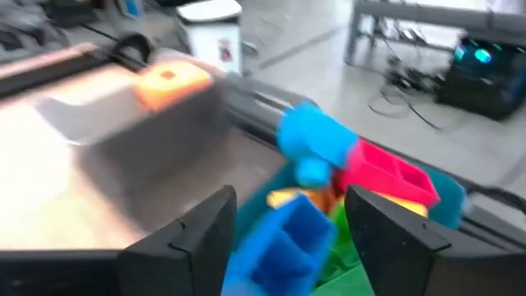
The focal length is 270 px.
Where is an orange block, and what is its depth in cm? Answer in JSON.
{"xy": [173, 79], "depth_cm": 31.7}
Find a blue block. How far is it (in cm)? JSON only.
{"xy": [276, 262], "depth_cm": 13.1}
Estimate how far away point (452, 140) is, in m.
1.615
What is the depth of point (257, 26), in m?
3.486
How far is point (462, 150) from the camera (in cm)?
153.6
